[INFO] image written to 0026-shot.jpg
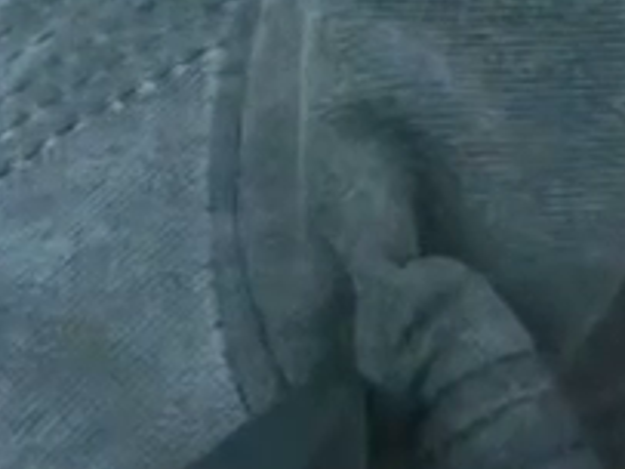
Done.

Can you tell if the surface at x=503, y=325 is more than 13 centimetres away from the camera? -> No.
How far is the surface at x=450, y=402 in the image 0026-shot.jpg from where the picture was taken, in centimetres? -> 9.9
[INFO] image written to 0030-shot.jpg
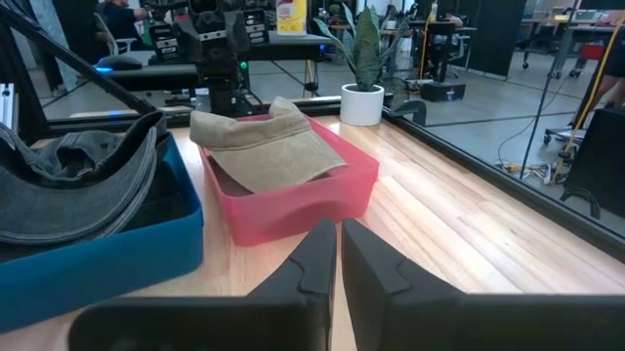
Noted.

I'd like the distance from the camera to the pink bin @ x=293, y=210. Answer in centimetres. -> 34.5
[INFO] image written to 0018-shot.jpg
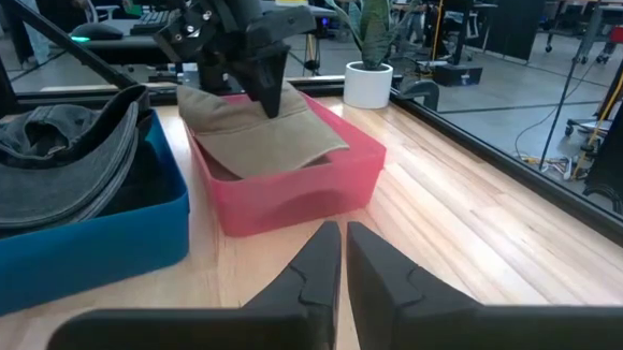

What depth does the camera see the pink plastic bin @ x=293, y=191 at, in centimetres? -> 34.1
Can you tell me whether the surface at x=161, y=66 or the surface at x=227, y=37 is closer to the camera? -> surface at x=227, y=37
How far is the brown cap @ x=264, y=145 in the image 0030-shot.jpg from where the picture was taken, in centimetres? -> 39.1
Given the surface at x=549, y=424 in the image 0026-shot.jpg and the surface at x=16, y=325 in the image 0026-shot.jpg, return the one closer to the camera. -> surface at x=549, y=424 in the image 0026-shot.jpg
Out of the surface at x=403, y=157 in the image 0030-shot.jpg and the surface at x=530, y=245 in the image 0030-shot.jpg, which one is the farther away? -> surface at x=403, y=157 in the image 0030-shot.jpg
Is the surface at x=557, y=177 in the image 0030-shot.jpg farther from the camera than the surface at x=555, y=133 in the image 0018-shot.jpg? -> No.
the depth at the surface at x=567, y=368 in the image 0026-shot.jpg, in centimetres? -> 11.0
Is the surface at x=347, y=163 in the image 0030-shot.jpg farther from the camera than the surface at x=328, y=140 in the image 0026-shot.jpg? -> Yes.
